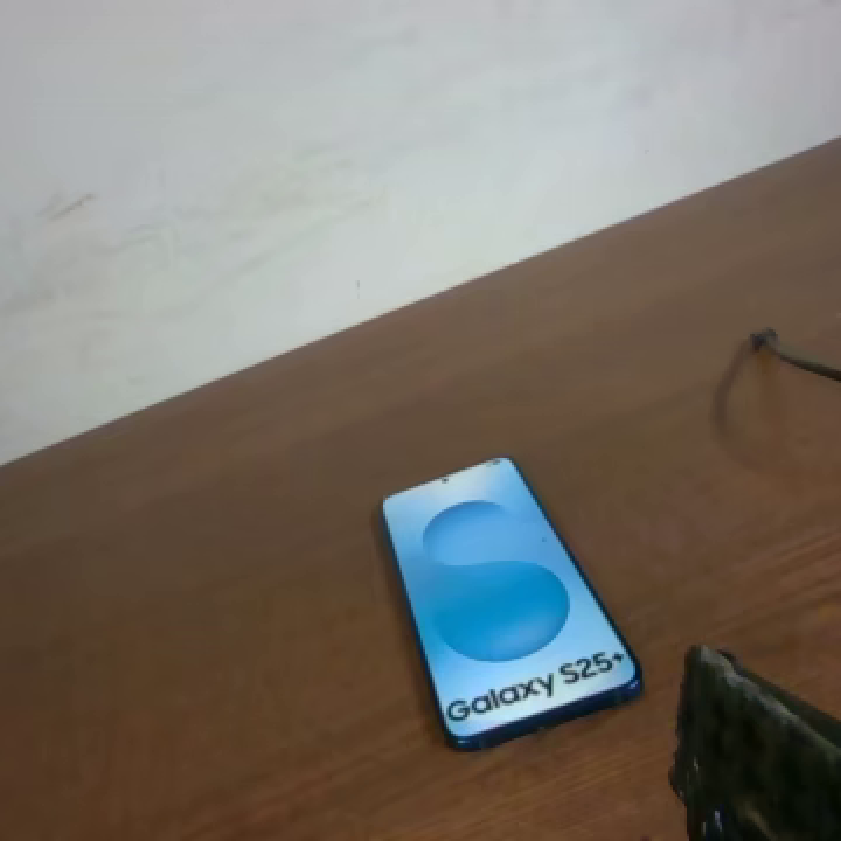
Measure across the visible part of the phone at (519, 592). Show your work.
True span ≈ 7.5 cm
Edges: (414, 627), (583, 572)
Apparent span = √((583 − 414)² + (627 − 572)²) = 178 px
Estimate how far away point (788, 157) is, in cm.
65.3
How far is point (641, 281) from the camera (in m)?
0.55
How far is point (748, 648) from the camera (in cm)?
27.4
